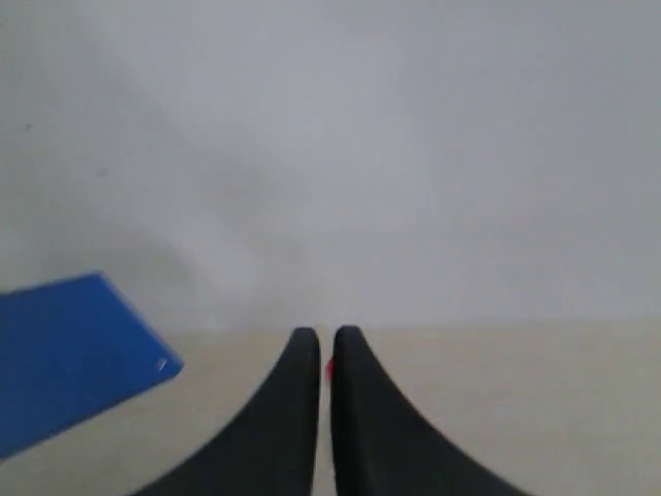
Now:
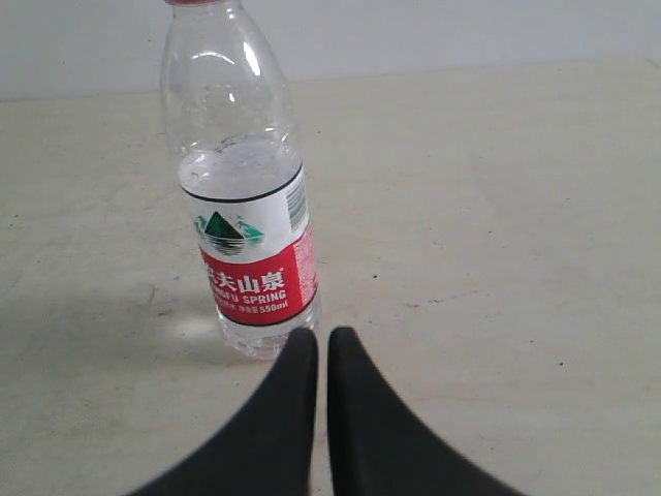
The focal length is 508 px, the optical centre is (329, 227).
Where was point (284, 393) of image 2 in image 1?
on the gripper
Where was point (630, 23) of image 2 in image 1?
out of view
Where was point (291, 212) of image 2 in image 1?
out of view
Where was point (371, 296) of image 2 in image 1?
out of view
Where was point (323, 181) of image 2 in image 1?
hidden
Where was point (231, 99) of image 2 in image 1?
hidden
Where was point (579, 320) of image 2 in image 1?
out of view
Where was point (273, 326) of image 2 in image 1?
out of view
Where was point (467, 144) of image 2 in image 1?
[568, 410]
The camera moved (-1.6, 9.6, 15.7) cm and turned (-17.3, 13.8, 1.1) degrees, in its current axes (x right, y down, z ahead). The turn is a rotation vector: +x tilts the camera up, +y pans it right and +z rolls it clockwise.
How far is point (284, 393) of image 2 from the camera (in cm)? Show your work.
Same point in image 1: it moves with the camera, so can't triangulate
Depth by eye ≈ 8.6 cm
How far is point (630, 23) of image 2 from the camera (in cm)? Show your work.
Same point in image 1: out of view, so can't triangulate
Depth by eye ≈ 60.2 cm
